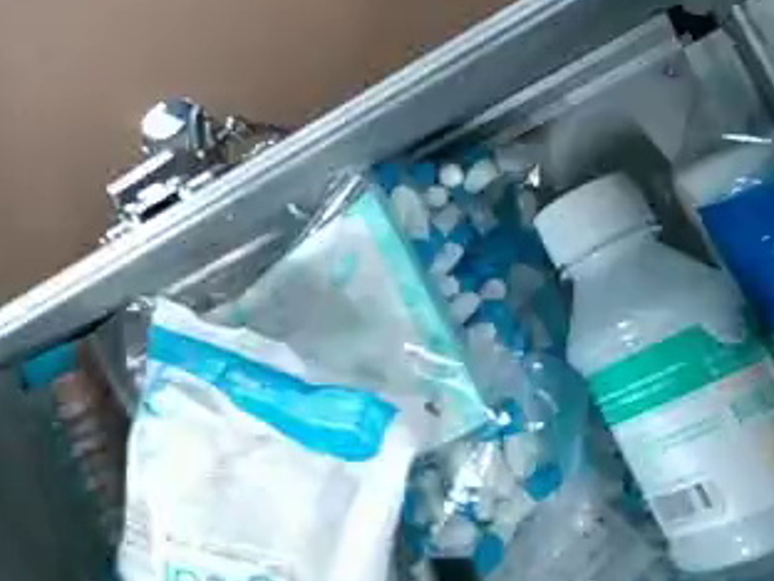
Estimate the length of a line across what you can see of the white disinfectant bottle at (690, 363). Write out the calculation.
Physical span ≈ 4.0 cm
Edge pixels: (601, 410), (751, 331)
Apparent span = √((751 − 601)² + (410 − 331)²) = 170 px
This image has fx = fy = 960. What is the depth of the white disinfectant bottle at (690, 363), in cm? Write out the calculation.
Distance = focal length × physical span ÷ apparent span = 960 × 4.0 ÷ 170 = 22.6 cm
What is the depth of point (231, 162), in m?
0.208
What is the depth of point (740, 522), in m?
0.222
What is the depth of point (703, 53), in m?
0.253
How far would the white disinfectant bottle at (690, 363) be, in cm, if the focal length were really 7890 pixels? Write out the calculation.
Distance = focal length × physical span ÷ apparent span = 7890 × 4.0 ÷ 170 = 185.6 cm
